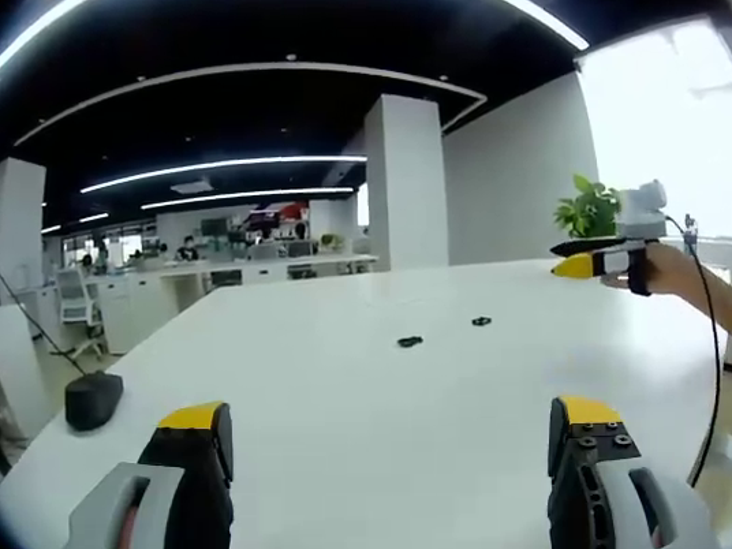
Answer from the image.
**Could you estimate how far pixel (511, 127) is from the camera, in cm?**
Approximately 255.2 centimeters.

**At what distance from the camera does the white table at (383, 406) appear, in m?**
About 0.225 meters.

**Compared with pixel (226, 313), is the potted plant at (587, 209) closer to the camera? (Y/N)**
N

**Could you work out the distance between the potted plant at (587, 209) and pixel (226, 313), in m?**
roughly 1.194 meters

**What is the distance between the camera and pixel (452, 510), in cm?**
Roughly 10.8 centimeters.

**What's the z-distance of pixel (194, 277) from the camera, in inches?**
About 109.8 inches.

